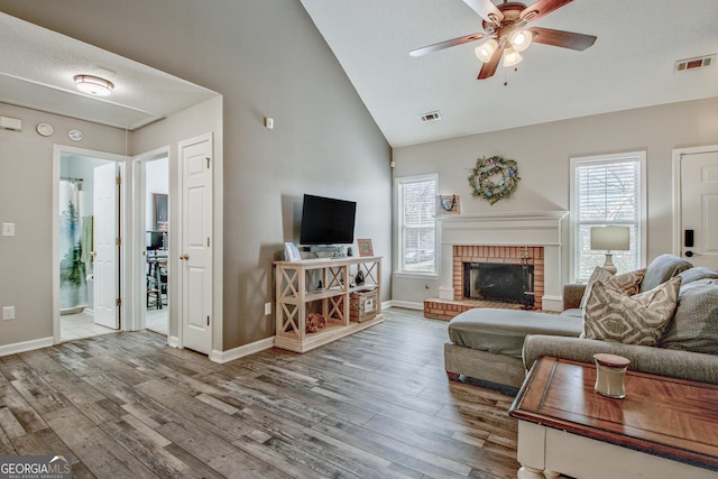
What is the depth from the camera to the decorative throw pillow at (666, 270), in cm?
254.0
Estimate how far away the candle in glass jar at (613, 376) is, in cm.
133.9
